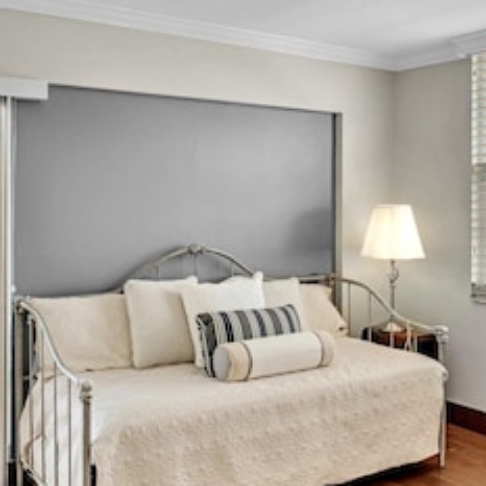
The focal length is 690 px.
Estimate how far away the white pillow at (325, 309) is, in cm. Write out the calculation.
Edges: (300, 282), (345, 333)
Real size ≈ 41.5 cm
Size in pixels = √((345 − 300)² + (333 − 282)²) = 68 px
Distance = focal length × real size / size in pixels = 690 × 41.5 / 68 = 421.1 cm
